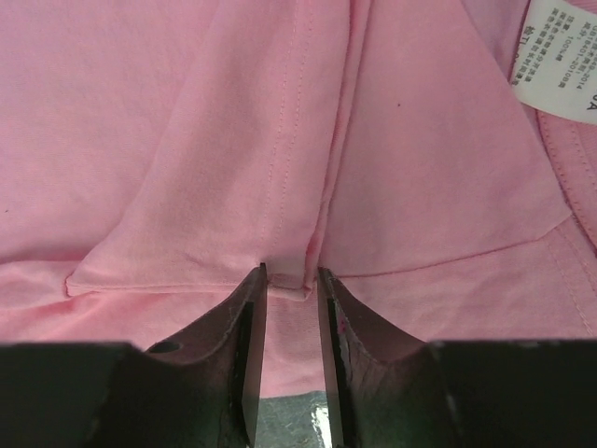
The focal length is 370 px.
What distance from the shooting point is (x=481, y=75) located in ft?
0.42

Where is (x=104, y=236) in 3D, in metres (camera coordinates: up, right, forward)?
(-0.006, -0.091, 0.172)

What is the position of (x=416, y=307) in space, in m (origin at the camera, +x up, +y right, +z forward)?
(-0.036, 0.052, 0.158)

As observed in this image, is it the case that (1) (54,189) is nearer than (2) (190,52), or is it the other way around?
(2) (190,52)

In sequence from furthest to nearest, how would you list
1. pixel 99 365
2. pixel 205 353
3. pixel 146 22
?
1. pixel 146 22
2. pixel 205 353
3. pixel 99 365

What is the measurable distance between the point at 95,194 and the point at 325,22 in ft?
0.41

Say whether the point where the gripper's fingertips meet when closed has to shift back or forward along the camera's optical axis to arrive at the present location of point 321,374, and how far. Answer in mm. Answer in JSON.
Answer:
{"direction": "forward", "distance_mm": 19}

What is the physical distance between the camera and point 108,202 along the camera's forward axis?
0.549 ft

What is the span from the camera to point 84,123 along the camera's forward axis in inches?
6.27

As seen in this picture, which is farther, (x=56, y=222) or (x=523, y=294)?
(x=56, y=222)

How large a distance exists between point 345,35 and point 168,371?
124 mm

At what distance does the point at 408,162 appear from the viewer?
0.14 meters

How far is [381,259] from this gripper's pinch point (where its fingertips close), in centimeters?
3.8

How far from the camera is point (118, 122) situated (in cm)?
15.6

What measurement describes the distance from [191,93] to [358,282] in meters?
0.10

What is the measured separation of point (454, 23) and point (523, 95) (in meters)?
0.04

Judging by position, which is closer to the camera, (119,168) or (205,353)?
(205,353)

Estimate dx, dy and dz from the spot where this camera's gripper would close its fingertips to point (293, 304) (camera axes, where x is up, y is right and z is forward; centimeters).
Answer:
(-1.4, 0.0, 0.8)

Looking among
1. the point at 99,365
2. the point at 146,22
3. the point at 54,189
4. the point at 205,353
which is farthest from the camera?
the point at 54,189

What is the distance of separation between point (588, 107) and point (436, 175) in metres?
0.05

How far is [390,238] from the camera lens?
0.15 meters

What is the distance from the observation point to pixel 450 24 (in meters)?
0.13

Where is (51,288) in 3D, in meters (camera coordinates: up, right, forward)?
(-0.028, -0.108, 0.158)

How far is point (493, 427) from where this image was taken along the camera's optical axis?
3.0 cm

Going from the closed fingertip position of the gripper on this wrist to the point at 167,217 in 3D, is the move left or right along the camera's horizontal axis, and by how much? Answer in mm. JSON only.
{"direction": "left", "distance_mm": 50}

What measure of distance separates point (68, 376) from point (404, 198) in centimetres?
13.0

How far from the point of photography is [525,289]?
148 millimetres
